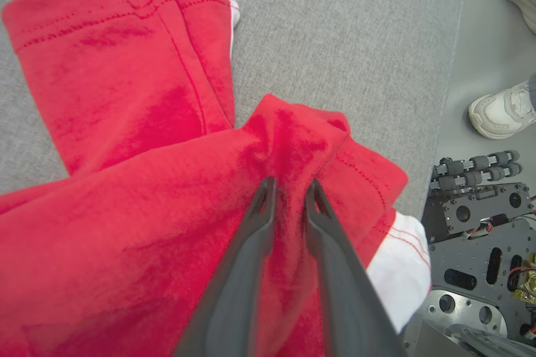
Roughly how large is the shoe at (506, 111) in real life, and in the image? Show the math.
Real size ≈ 13.5 cm
Edge pixels: (474, 126), (530, 101)
Apparent size = √((530 - 474)² + (126 - 101)²) = 61 px
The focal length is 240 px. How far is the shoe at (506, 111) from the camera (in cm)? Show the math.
Distance = focal length × real size / apparent size = 240 × 13.5 / 61 = 53.1 cm
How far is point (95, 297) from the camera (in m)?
0.088
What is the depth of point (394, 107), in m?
0.155
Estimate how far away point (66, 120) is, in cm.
10.2
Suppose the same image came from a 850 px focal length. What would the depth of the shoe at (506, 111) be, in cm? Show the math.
Distance = focal length × real size / apparent size = 850 × 13.5 / 61 = 188.1 cm
